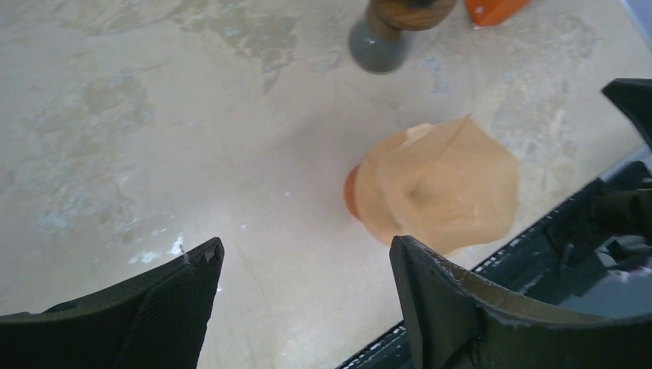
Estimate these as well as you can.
Question: From where this photo was taken, how far away is the brown paper coffee filter seen at (437, 176)? Measure in inches.
Answer: about 12.1 in

Question: Left/right offset of the brown paper coffee filter seen at (437, 176) with respect to the end effector? Measure in inches.
Answer: 4.2 in right

